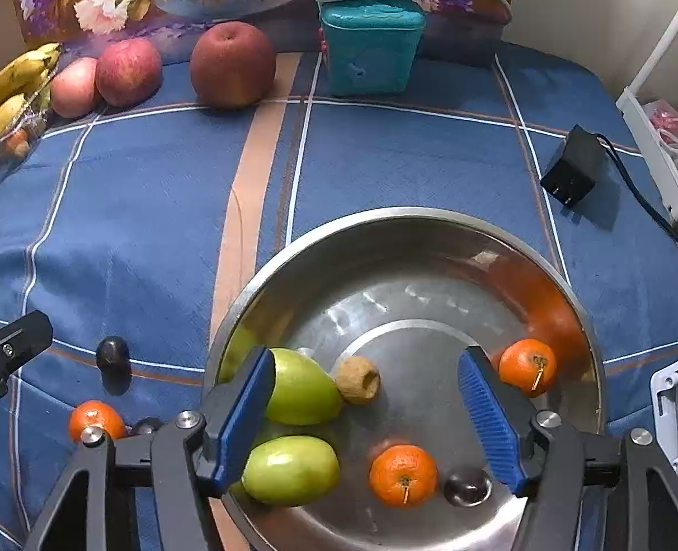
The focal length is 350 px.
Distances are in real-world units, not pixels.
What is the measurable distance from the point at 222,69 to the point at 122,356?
0.732 ft

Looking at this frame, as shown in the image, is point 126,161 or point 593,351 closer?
point 593,351

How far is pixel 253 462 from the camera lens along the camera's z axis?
0.488ft

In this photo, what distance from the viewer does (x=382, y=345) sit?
203mm

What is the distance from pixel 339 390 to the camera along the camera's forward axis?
0.18 metres

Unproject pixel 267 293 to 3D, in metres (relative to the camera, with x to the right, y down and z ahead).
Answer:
(-0.040, 0.010, 0.186)

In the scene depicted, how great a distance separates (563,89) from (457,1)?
0.571ft

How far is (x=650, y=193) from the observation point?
252 millimetres

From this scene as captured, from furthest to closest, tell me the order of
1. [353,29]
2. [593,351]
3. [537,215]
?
[537,215] → [353,29] → [593,351]

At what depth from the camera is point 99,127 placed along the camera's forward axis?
0.878 ft

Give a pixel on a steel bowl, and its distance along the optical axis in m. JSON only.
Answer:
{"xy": [422, 226], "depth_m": 0.200}

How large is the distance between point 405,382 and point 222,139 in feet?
0.75

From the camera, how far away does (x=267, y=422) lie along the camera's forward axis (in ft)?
0.60

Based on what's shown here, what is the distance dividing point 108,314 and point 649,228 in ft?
1.58

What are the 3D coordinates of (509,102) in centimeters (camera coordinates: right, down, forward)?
(17.1, -17.5, 28.4)

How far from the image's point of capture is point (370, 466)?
0.18 metres

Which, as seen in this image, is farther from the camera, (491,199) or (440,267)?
(491,199)

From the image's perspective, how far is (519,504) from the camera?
15.8 centimetres
